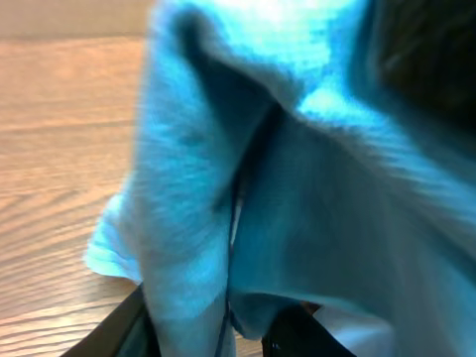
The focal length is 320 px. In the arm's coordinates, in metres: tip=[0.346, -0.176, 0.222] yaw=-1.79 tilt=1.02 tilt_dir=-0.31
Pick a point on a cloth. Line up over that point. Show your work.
Cloth: at (349, 159)
Going straight down, the gripper lands at: (212, 293)
Offset right in the picture ≈ 0.013 m
Offset up in the picture ≈ 0.008 m
Picture right, in the arm's axes = (cos(yaw), sin(yaw)) = (cos(-1.79), sin(-1.79)) = (-0.217, -0.976)
Picture up, in the arm's axes = (-sin(yaw), cos(yaw)) = (0.976, -0.217)
Move = offset right × picture right + offset up × picture up = 0.013 × (-0.217, -0.976) + 0.008 × (0.976, -0.217) = (0.005, -0.014) m
Target = tip + move = (0.346, -0.176) + (0.005, -0.014) = (0.351, -0.190) m
Length of the move = √(0.005² + (-0.014)²) = 0.015 m
Lined up to begin with (within 0.02 m)? 0.015 < 0.02, so yes
